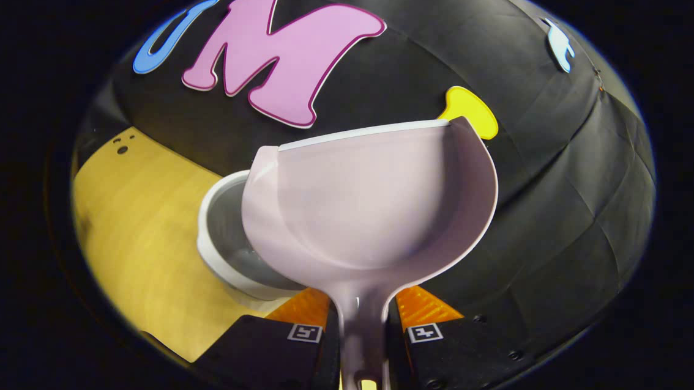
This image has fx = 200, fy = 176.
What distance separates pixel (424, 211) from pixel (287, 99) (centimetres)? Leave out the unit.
31.4

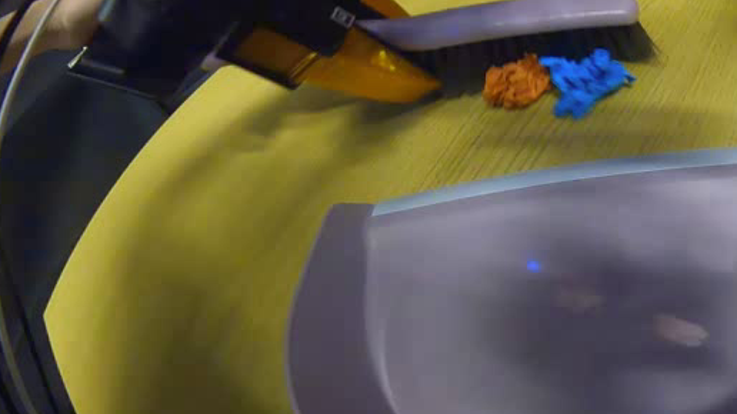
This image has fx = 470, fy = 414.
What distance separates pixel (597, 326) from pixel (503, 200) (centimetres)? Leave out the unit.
7.0

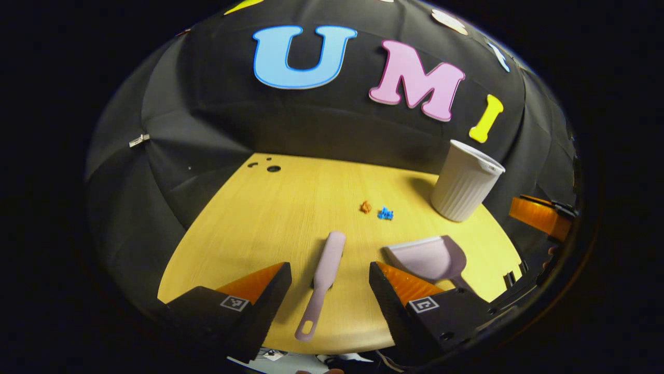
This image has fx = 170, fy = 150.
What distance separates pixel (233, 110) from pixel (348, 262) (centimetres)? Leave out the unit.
61.7

